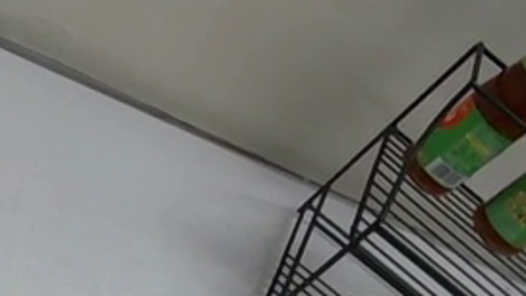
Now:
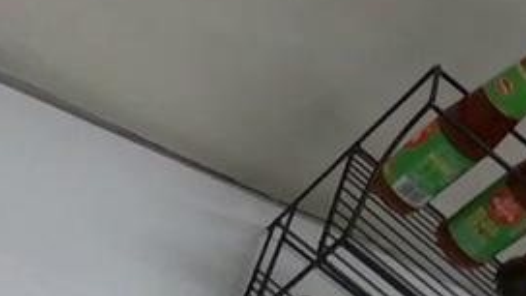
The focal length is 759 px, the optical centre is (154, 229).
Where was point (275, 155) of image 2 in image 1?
[306, 135]
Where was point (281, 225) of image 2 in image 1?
[312, 207]
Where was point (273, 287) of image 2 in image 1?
[303, 272]
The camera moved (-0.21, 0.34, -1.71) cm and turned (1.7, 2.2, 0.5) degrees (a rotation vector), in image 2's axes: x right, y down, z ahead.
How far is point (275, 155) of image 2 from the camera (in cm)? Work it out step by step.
In image 1: (306, 135)
Lens distortion: small
With the camera's turn undone = (306, 135) rotated by (-1.7, -2.2, -0.5) degrees = (275, 157)
Parallax in y = 157 - 155 = 2 px, too small to triangulate
Depth ≈ 83.6 cm
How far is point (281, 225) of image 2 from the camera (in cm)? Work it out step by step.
In image 1: (312, 207)
Lens distortion: small
With the camera's turn undone = (312, 207) rotated by (-1.7, -2.2, -0.5) degrees = (282, 228)
Parallax in y = 228 - 225 = 3 px, too small to triangulate
Depth ≈ 80.3 cm
